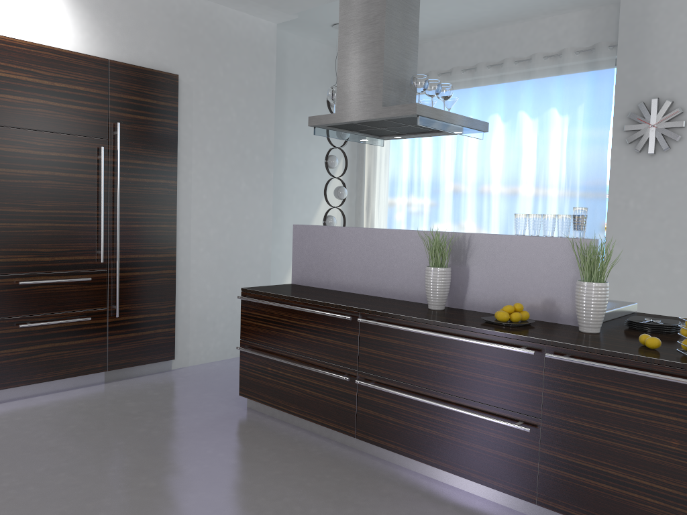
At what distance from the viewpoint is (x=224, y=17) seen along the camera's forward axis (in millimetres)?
5292

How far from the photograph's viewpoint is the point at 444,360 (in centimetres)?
302

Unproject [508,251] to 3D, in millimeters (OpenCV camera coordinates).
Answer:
(910, -31, 3274)

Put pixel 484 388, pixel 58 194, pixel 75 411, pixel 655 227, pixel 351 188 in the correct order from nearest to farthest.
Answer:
pixel 484 388 < pixel 75 411 < pixel 58 194 < pixel 655 227 < pixel 351 188

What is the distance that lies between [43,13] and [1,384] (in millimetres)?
2607

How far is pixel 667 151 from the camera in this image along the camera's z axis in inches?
209

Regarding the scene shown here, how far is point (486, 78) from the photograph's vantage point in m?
6.57

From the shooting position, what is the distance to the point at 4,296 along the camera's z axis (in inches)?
160

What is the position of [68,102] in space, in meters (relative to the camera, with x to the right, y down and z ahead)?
(-1.99, -1.12, 4.29)

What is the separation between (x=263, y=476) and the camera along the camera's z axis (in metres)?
3.12

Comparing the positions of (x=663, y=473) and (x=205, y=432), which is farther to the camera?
(x=205, y=432)

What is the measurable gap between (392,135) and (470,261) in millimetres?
1734

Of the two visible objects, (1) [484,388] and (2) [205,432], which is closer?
(1) [484,388]

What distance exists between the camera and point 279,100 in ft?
22.8

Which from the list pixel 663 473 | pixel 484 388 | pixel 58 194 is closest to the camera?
pixel 663 473

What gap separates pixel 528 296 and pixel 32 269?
3.34m

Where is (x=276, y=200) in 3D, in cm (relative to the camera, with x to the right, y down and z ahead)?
(-79, -68, 701)

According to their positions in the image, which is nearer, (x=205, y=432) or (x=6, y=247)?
(x=205, y=432)

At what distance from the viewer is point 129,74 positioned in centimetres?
462

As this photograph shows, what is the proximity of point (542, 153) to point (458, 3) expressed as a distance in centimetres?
174

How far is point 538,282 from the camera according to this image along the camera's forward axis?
316 centimetres

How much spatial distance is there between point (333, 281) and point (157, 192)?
5.73 ft

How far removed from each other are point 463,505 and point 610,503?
68cm
